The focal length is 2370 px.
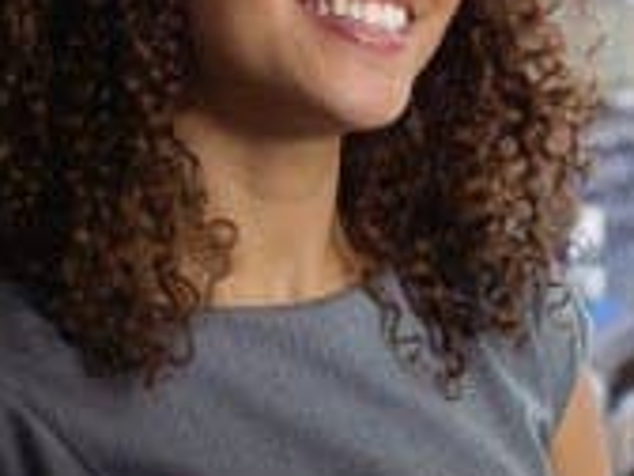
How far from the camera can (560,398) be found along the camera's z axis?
154 centimetres

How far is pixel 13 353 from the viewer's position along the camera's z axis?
1340 millimetres

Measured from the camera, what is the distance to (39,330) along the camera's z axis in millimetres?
1362

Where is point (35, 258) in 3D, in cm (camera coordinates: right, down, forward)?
(-16, 1, 141)

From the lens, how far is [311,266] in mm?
1476

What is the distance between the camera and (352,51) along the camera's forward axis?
1398 millimetres

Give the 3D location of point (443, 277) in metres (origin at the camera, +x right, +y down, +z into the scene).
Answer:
(0.08, 0.03, 1.52)

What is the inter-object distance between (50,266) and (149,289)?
0.07 m

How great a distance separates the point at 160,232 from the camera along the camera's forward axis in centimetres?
139

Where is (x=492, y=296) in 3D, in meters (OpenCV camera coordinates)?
(0.11, 0.04, 1.51)

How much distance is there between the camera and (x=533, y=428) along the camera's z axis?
1.48 m

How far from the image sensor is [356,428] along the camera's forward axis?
54.6 inches

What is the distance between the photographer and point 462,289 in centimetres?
151
